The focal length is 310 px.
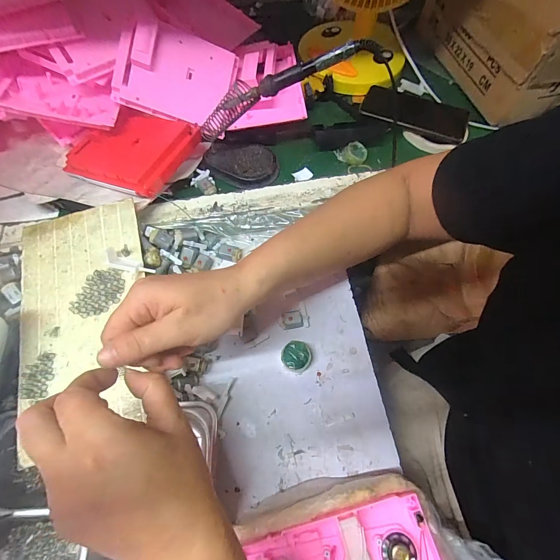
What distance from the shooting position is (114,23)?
1.446ft

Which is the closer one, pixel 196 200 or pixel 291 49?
pixel 196 200

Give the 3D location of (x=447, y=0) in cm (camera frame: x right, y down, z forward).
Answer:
(29.2, -48.7, 54.8)

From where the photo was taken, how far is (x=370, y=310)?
101.2cm

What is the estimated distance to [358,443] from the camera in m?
0.330

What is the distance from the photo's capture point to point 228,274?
256mm

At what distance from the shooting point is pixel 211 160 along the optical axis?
18.27 inches

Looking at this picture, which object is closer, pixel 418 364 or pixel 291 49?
pixel 418 364

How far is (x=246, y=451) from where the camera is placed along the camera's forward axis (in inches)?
12.92

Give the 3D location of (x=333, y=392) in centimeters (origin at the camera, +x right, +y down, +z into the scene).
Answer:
(6.0, 12.6, 35.1)

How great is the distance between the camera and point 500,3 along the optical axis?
0.438 metres

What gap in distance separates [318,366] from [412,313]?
720mm

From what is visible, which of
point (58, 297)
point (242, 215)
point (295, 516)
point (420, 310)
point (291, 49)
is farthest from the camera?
point (420, 310)

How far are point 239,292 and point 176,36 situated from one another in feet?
1.362

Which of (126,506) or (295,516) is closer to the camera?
(126,506)

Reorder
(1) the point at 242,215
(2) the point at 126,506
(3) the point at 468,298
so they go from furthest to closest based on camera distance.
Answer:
(3) the point at 468,298
(1) the point at 242,215
(2) the point at 126,506

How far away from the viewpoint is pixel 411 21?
0.597m

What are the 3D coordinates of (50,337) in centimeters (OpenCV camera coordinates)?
(-23.8, 6.0, 32.6)

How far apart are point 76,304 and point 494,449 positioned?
0.494m

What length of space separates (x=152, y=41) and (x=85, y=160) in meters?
0.183

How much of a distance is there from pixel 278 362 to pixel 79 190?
1.191 ft

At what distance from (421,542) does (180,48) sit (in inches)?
24.88

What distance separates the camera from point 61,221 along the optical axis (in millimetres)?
387
